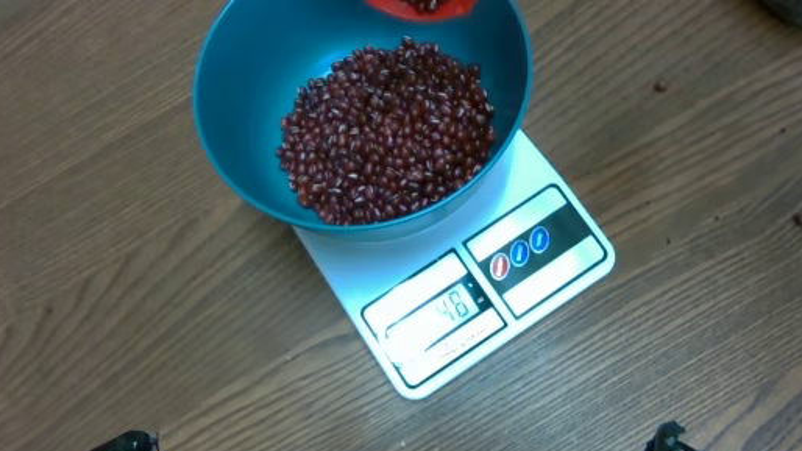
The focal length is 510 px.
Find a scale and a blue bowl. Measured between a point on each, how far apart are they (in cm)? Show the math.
Scale: pixel (442, 289), depth ≈ 29.9 cm
Blue bowl: pixel (275, 41), depth ≈ 29.3 cm
Gap across the image ≈ 17.4 cm
Depth gap = 29.9 - 29.3 = 0.6 cm
Distance = √(gap across the image² + depth gap²) = √(17.4² + 0.6²) = 17.4 cm
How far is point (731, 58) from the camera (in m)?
0.34
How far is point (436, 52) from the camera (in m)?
0.30
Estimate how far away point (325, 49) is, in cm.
31.5
